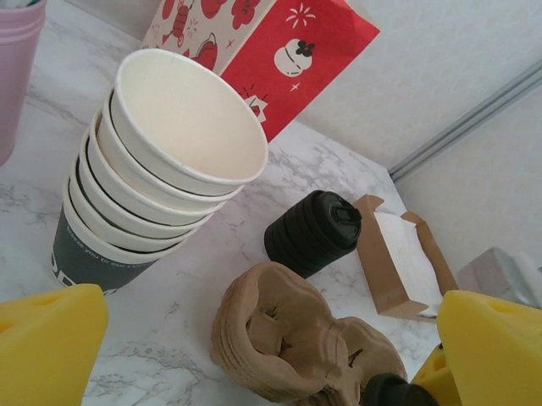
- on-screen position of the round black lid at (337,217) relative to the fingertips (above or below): above
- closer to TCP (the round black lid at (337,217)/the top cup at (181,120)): the top cup
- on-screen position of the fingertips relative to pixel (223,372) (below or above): above
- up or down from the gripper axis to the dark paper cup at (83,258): down
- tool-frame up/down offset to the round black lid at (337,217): down 0.140 m
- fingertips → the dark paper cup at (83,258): 0.170 m
